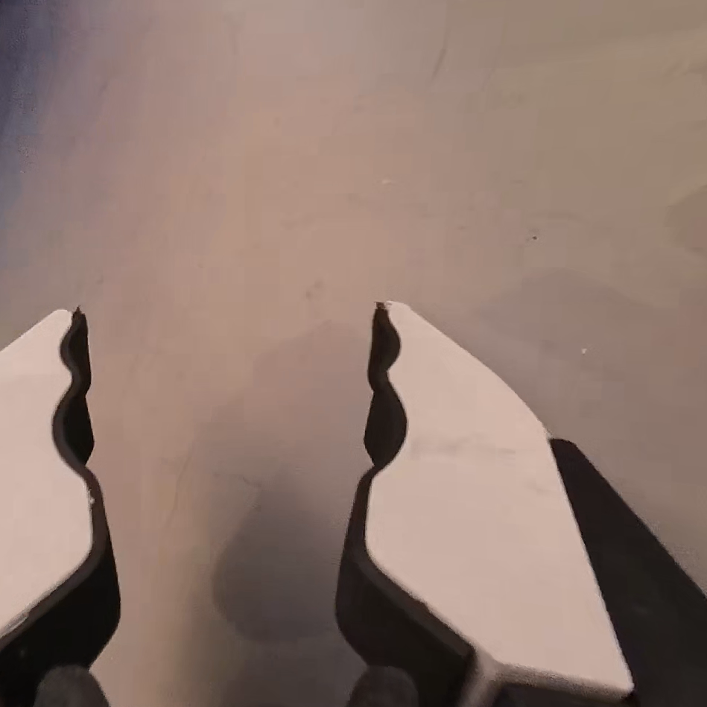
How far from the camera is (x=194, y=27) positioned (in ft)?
0.688

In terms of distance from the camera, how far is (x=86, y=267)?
0.615 ft

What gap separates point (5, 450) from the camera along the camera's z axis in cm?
7.7

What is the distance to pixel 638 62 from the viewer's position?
0.542 ft

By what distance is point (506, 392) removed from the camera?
0.104m

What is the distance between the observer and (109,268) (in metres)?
0.185

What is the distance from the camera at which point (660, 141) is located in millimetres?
157

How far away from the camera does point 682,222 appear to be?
0.492 feet

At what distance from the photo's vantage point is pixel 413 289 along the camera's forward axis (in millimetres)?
159
